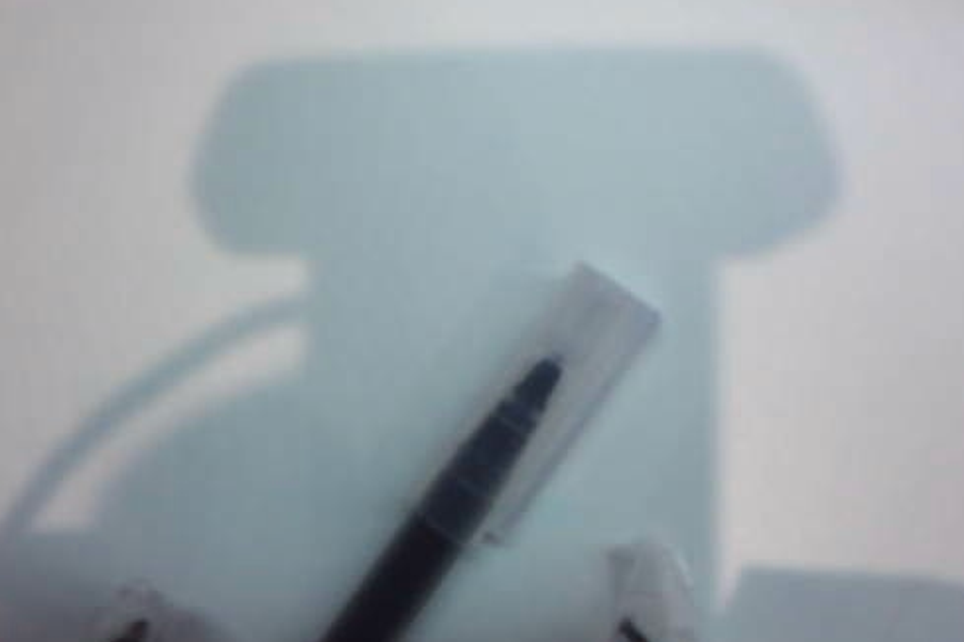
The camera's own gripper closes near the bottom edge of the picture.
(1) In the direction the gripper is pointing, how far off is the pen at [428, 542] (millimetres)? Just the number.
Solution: 19
